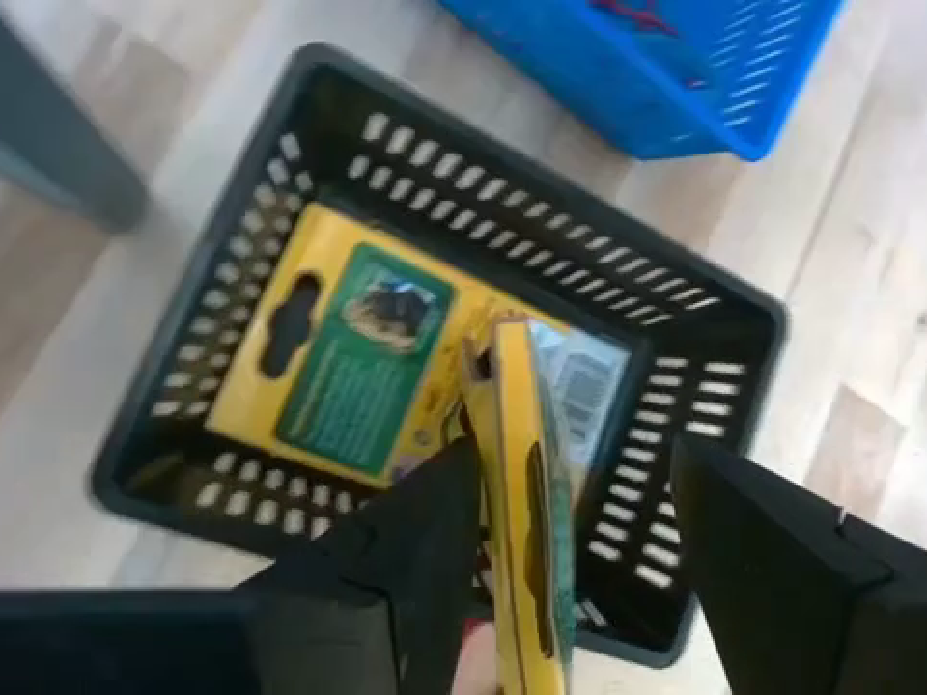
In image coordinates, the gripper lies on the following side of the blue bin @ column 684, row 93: left.
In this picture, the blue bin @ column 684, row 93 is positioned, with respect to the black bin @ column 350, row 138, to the right.
